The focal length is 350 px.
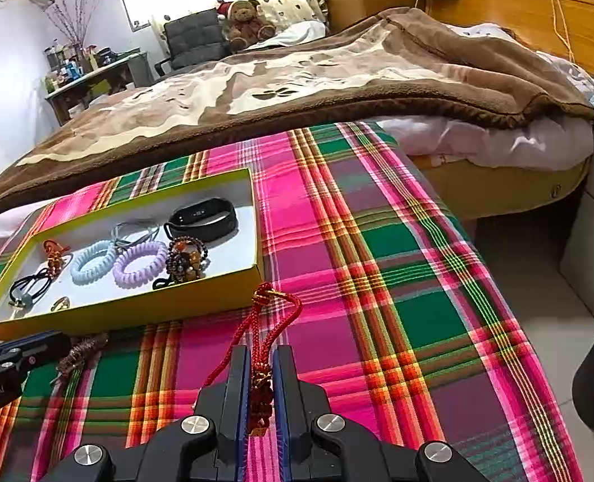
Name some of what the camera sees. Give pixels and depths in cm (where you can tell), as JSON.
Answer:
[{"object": "pink rhinestone hair clip", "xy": [84, 351], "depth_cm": 21.4}, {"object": "red cord pendant", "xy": [261, 337]}, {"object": "shallow yellow-green tray", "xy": [126, 312], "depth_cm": 21.6}]

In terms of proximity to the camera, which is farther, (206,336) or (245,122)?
(245,122)

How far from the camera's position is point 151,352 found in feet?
0.687

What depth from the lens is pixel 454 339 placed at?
0.603 feet

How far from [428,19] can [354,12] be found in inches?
23.98

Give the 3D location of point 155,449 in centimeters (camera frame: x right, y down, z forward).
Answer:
(-3.1, 4.6, 6.2)

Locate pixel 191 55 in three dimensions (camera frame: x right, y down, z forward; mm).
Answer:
(-729, -1382, 2191)

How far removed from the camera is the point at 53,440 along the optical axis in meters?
0.156

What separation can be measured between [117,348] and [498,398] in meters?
0.249

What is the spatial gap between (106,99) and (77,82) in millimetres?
842

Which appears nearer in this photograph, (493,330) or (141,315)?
(493,330)

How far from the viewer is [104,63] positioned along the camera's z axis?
82.50 inches

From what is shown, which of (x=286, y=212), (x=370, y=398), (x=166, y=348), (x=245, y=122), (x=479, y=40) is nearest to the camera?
(x=370, y=398)

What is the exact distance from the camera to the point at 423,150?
0.593 m

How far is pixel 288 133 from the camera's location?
18.23 inches

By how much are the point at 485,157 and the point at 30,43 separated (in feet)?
9.333

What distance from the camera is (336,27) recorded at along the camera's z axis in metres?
2.196

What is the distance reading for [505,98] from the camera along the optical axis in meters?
0.590
